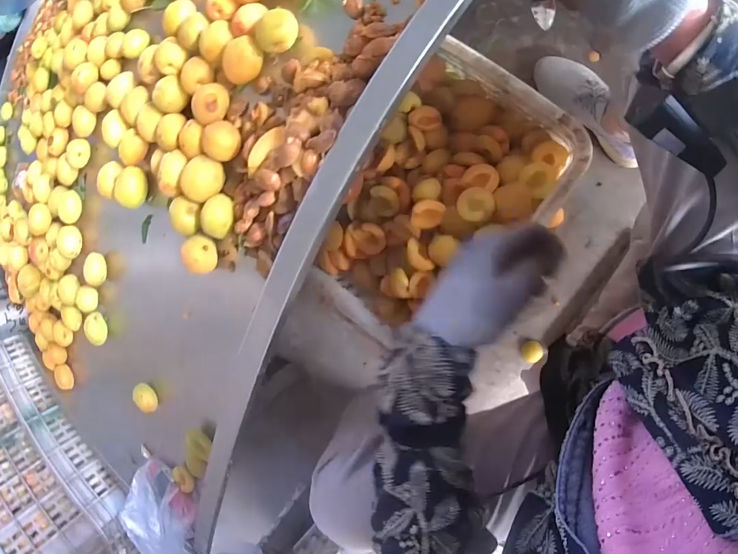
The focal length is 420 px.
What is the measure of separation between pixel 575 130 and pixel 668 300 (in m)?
0.218

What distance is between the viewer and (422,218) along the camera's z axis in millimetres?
485

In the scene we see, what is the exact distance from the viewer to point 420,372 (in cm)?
27.8

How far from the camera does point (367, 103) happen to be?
29.7 centimetres

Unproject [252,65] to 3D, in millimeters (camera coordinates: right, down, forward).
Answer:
(-128, -197, 362)

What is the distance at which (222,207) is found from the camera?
0.389 meters

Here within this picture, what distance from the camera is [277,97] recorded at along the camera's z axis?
0.365 meters

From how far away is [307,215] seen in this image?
0.328 metres

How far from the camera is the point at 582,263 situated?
66.2cm

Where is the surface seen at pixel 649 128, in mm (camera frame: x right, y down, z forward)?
(153, -84, 183)

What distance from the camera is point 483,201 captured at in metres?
0.449

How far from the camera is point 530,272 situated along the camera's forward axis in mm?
290

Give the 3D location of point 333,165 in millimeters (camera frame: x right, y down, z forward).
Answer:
(-30, -84, 314)

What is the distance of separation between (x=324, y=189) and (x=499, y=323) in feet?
0.543
